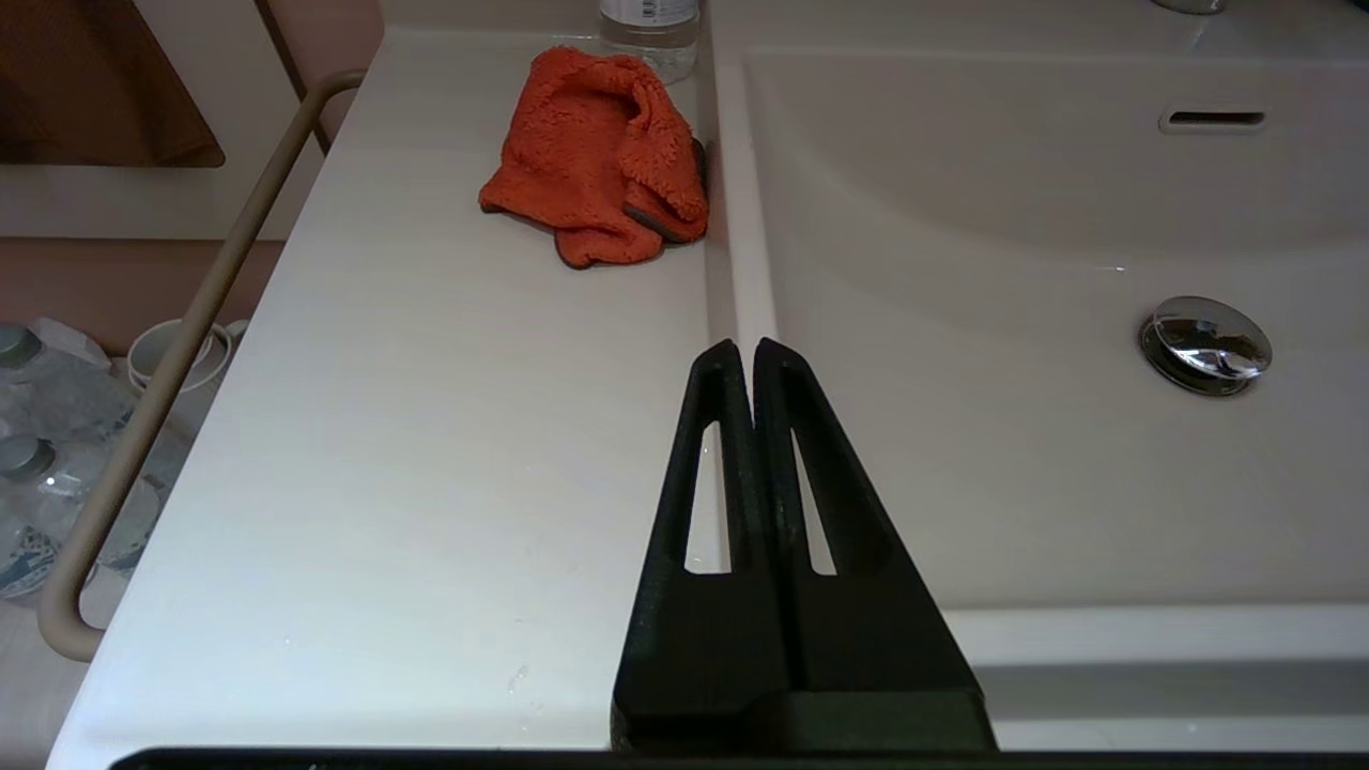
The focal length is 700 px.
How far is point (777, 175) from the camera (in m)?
0.41
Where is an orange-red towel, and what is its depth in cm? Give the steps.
Position in the image: (601, 156)
Edges: (570, 266), (649, 70)
Size in the image = √((649 - 570)² + (266 - 70)²) = 211 px
Actual size ≈ 10.6 cm
Depth = focal length · actual size / size in the image = 700 · 10.6 / 211 = 35.2 cm
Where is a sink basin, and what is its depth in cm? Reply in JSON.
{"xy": [967, 162], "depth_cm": 43.9}
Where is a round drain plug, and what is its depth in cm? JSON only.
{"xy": [1204, 345], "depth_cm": 40.9}
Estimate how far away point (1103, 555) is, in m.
0.33
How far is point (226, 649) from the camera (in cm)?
24.0
